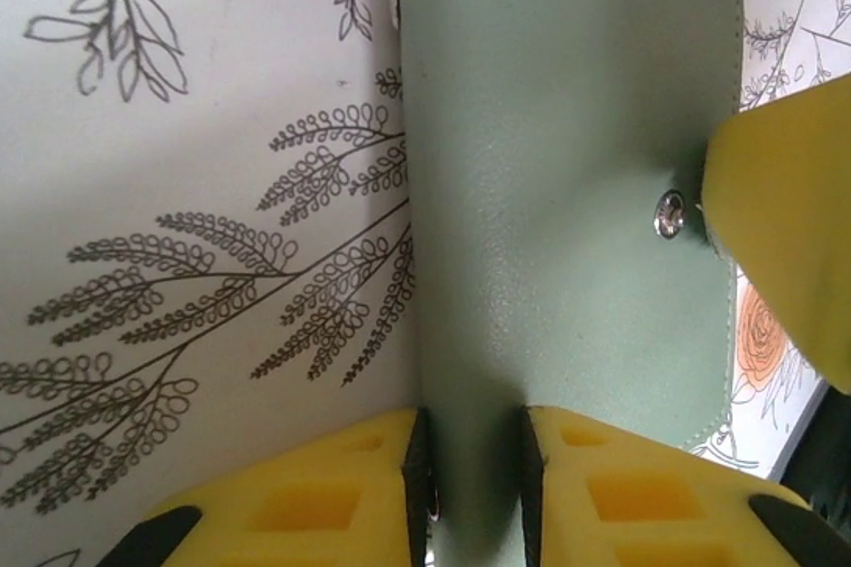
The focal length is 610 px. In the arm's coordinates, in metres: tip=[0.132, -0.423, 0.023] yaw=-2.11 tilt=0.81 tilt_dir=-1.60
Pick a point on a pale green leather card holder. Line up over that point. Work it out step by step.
Pale green leather card holder: pixel (572, 27)
Spot straight below the gripper: (472, 434)
Gap right in the image ≈ 0.012 m
Gap up in the image ≈ 0.061 m
Image right, in the arm's axes = (cos(yaw), sin(yaw)) = (cos(-2.11), sin(-2.11)) = (-0.513, -0.858)
Image up, in the arm's axes = (-sin(yaw), cos(yaw)) = (0.858, -0.513)
Move = gap right · image right + gap up · image up = 0.012 · (-0.513, -0.858) + 0.061 · (0.858, -0.513) = (0.046, -0.042) m
New position = tip + move = (0.132, -0.423) + (0.046, -0.042) = (0.178, -0.465) m
Distance to move = √(0.046² + (-0.042)²) = 0.062 m
Lined up to begin with (within 0.02 m)? 0.062 ≥ 0.02, so no
